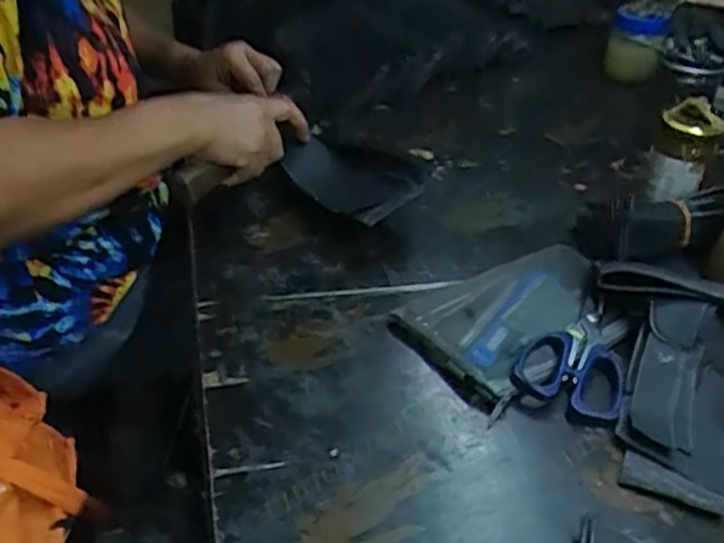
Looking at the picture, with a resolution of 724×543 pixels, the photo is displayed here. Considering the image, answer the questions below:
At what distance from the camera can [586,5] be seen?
125.2cm

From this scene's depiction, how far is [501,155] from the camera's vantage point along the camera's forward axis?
0.829 m

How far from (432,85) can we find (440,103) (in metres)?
0.031

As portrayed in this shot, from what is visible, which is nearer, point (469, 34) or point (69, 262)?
point (69, 262)

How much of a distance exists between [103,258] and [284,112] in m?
0.254

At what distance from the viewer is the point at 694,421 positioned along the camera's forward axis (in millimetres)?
517

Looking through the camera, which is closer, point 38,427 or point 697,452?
point 697,452

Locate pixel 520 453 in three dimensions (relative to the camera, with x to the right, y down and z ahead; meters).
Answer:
(0.110, 0.127, 0.503)

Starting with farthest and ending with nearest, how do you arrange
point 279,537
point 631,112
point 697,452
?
point 631,112, point 697,452, point 279,537

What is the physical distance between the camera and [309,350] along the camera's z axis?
1.895 ft

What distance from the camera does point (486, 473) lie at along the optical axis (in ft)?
1.604

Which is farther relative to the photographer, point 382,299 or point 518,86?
point 518,86

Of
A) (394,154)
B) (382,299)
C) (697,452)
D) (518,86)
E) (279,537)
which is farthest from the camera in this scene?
(518,86)

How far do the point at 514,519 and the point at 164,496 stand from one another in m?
0.965

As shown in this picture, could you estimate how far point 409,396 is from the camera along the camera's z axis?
0.540 metres

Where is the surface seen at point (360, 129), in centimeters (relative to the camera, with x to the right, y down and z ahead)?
(-0.2, -16.7, 86.8)

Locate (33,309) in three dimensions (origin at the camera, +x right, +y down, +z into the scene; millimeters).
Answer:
(-331, 39, 737)

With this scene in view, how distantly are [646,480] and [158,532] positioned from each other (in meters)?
0.992

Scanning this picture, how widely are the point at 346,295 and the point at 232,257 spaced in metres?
0.119

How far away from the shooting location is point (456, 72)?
0.947 m

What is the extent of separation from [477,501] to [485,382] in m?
0.091

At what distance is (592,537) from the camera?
1.399 feet

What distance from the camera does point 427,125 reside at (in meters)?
0.853
